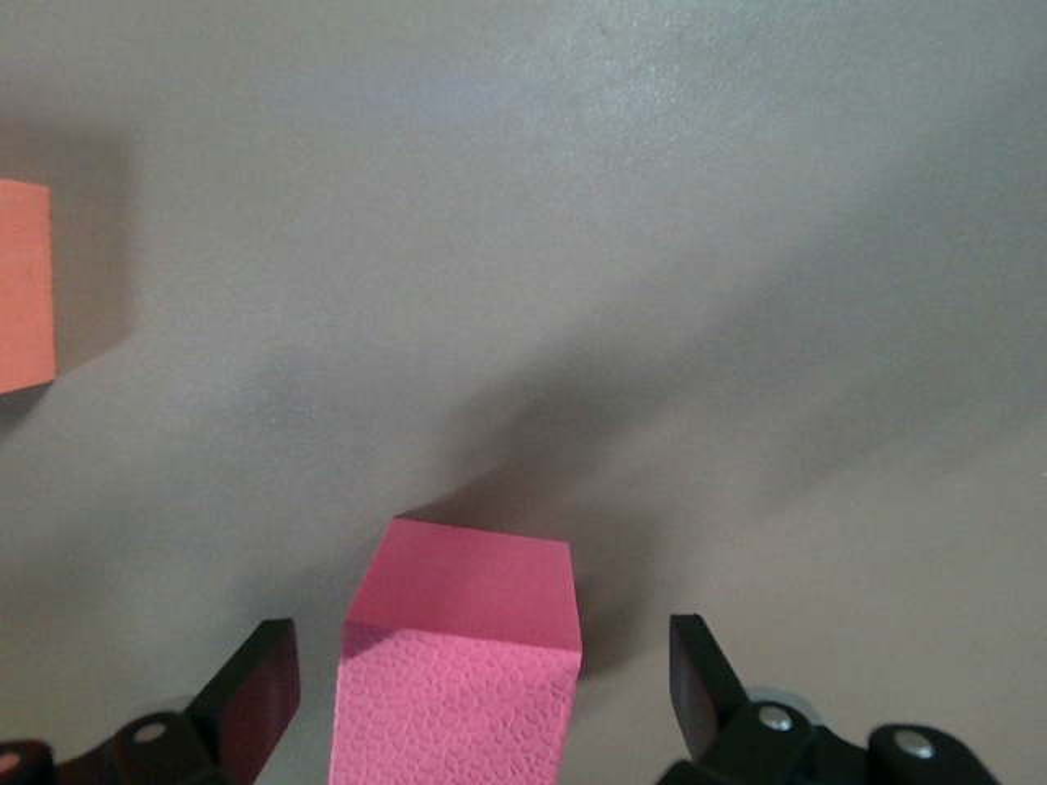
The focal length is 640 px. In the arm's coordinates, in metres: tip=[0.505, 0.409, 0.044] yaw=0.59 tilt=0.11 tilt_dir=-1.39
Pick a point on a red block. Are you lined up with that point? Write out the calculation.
Red block: pixel (467, 656)
Spot straight below the gripper: (485, 625)
Error right in the image ≈ -0.003 m
Error up in the image ≈ 0.002 m
Image right, in the arm's axes = (cos(yaw), sin(yaw)) = (cos(0.59), sin(0.59)) = (0.831, 0.556)
Image up, in the arm's axes = (-sin(yaw), cos(yaw)) = (-0.556, 0.831)
Move = error right * image right + error up * image up = -0.003 * (0.831, 0.556) + 0.002 * (-0.556, 0.831) = (-0.004, 0.000) m
New position = tip + move = (0.505, 0.409) + (-0.004, 0.000) = (0.501, 0.409) m
Distance to move = sqrt((-0.004)^2 + 0.000^2) = 0.004 m
Lined up (within 0.02 m)? 0.004 < 0.02, so yes
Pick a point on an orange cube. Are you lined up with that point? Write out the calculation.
Orange cube: pixel (20, 288)
Spot straight below the gripper: (485, 625)
Error right in the image ≈ -0.138 m
Error up in the image ≈ 0.085 m
Image right, in the arm's axes = (cos(yaw), sin(yaw)) = (cos(0.59), sin(0.59)) = (0.831, 0.556)
Image up, in the arm's axes = (-sin(yaw), cos(yaw)) = (-0.556, 0.831)
Move = error right * image right + error up * image up = -0.138 * (0.831, 0.556) + 0.085 * (-0.556, 0.831) = (-0.162, -0.006) m
New position = tip + move = (0.505, 0.409) + (-0.162, -0.006) = (0.343, 0.403) m
Distance to move = sqrt((-0.162)^2 + (-0.006)^2) = 0.162 m
Lined up (within 0.02 m)? 0.162 >= 0.02, so no
